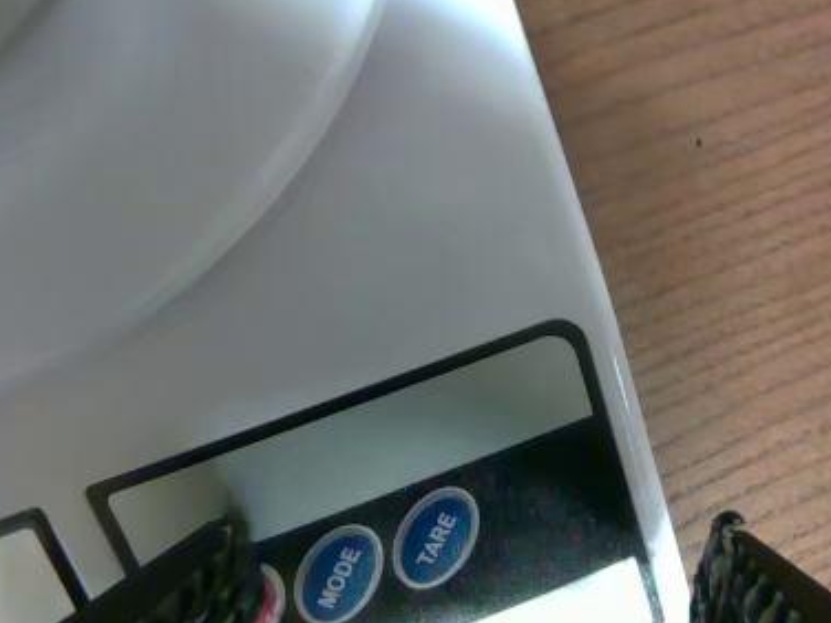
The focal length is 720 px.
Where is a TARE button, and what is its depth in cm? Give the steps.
Location: (438, 531)
Edge pixels: (397, 576), (474, 500)
Size in pixels = sqrt((474 - 397)^2 + (576 - 500)^2) = 108 px
True size ≈ 1.5 cm
Depth = focal length * true size / size in pixels = 720 * 1.5 / 108 = 10.0 cm
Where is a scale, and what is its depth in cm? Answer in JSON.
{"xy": [242, 297], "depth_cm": 9.0}
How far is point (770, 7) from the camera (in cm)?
12.7
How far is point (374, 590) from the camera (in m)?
0.099
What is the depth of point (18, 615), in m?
0.090
